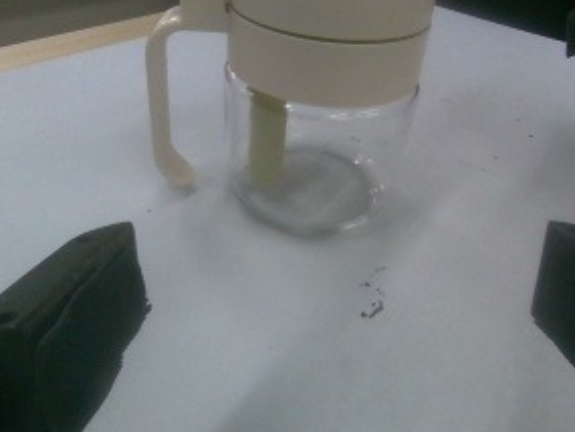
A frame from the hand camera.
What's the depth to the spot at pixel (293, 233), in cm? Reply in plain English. In this image, the depth of the spot at pixel (293, 233) is roughly 21.1 centimeters.
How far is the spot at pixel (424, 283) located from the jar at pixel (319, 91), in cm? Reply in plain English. distance from the spot at pixel (424, 283) to the jar at pixel (319, 91) is roughly 9.6 centimeters
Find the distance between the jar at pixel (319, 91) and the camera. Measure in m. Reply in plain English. In this image, the depth of the jar at pixel (319, 91) is roughly 0.159 meters.
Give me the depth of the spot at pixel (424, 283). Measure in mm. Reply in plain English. The depth of the spot at pixel (424, 283) is 194 millimeters.
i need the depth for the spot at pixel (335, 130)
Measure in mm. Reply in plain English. Seen from the camera, the spot at pixel (335, 130) lies at a depth of 170 millimeters.
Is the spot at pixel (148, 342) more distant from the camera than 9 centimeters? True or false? true
